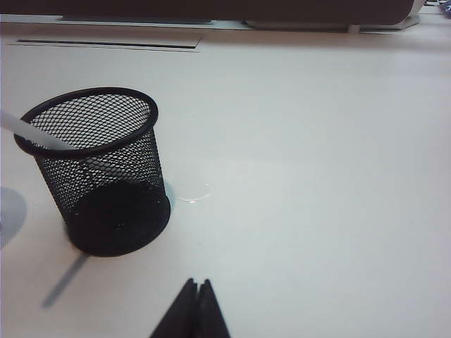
Suppose the image were accidentally flipped top-to-bottom. On which side of centre would the straw then be, right or left?
Left.
If this photo were flipped vertically, which side would the holder at (99,176) be on, right or left?
Left.
Would packing the straw away shrink the tally of items left of the gripper in the camera's view?
Yes.
